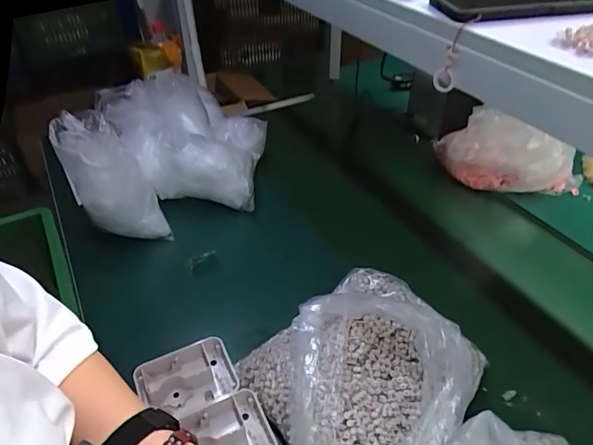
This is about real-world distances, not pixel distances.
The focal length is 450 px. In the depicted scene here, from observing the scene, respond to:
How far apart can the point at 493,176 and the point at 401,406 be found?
1.978ft

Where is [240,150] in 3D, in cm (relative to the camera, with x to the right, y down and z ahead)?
(-11.4, -14.6, 91.9)

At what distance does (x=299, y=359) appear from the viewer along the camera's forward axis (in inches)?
21.94

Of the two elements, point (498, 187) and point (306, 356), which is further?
point (498, 187)

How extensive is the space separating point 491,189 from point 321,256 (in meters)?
0.452

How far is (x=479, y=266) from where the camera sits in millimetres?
810

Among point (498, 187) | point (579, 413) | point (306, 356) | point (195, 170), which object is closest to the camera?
point (306, 356)

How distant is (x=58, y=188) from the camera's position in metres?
0.960

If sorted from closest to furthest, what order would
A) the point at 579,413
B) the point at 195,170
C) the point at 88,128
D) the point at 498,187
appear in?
1. the point at 579,413
2. the point at 88,128
3. the point at 195,170
4. the point at 498,187

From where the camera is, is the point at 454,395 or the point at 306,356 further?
the point at 306,356

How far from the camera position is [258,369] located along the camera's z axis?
24.00 inches

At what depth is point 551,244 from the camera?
0.866m

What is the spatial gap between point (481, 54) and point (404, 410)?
41.4cm

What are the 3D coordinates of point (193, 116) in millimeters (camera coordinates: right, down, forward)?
(-206, -211, 898)

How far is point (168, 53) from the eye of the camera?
1037 mm

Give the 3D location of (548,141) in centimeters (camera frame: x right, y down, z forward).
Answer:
(49.3, -15.8, 88.1)

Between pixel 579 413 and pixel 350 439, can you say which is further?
pixel 579 413

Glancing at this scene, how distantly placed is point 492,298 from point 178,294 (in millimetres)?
599

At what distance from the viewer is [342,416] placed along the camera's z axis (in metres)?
0.531

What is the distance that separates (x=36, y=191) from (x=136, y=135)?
123.1 cm

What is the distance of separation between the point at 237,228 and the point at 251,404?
360 millimetres

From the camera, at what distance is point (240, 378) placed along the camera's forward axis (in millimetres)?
629

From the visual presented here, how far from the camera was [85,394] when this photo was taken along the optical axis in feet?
1.141
